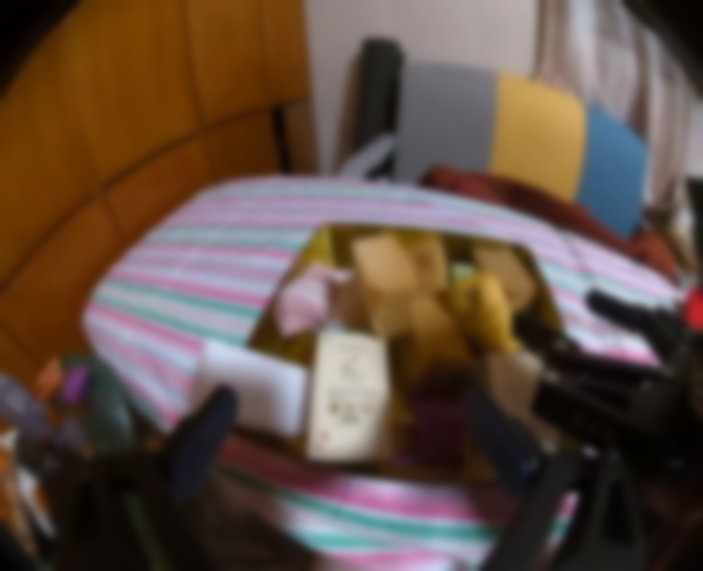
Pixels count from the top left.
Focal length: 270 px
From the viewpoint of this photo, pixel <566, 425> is 7.9 cm away.
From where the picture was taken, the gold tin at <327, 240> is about 35.5 cm away.
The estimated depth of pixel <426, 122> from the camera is 81.8 cm.
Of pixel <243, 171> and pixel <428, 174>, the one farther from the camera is pixel <243, 171>.
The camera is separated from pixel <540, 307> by 23.5 cm.
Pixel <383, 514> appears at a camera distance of 15.7 cm.
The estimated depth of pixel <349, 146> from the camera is 127.5 cm.
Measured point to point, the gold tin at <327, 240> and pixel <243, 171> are 75.5 cm apart.
